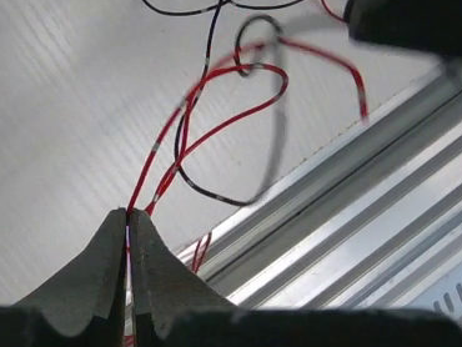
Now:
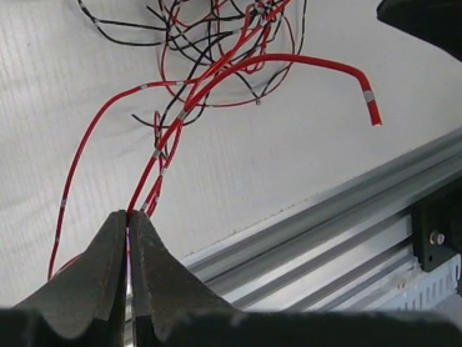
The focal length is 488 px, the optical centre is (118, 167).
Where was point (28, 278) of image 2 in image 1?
out of view
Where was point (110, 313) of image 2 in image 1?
on the gripper
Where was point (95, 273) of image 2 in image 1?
on the gripper
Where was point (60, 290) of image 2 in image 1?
on the gripper
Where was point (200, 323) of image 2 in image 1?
on the gripper
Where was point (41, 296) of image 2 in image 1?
on the gripper
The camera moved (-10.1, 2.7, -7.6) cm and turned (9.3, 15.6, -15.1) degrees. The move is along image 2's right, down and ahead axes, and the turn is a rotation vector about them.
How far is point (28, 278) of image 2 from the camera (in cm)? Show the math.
In image 1: out of view, so can't triangulate
Estimated depth: about 28.6 cm
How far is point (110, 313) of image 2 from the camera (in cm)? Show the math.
In image 1: it moves with the camera, so can't triangulate
Estimated depth: about 7.2 cm
